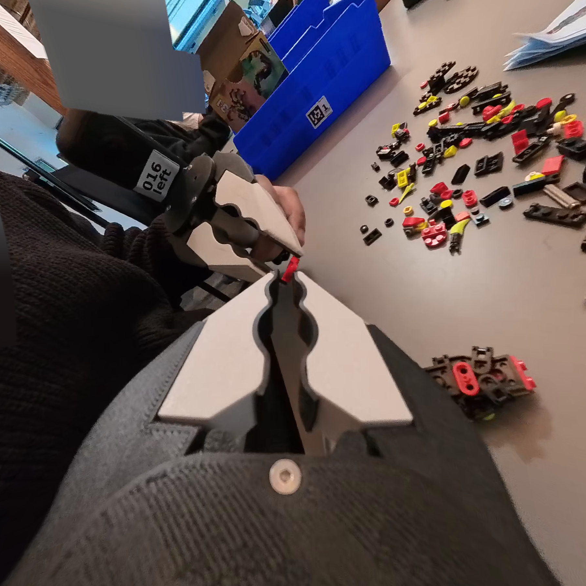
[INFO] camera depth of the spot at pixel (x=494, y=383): 12.3 centimetres
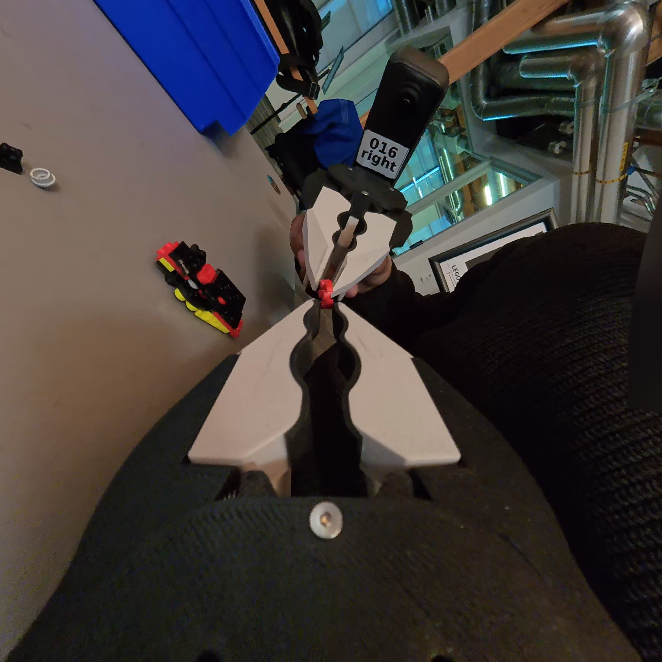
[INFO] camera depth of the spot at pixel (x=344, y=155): 221.2 centimetres
